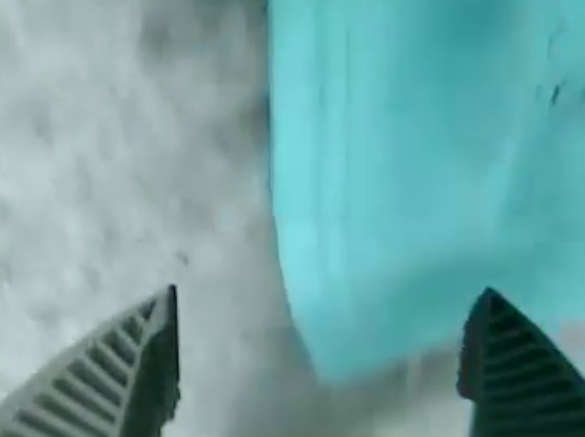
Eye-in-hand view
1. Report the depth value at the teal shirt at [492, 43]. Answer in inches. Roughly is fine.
6
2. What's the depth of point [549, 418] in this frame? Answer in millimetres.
98
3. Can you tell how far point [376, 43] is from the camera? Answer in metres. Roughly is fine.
0.14
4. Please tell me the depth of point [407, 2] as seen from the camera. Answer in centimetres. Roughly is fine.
14
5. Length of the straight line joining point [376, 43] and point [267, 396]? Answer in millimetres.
106
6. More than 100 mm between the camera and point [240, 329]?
Yep.
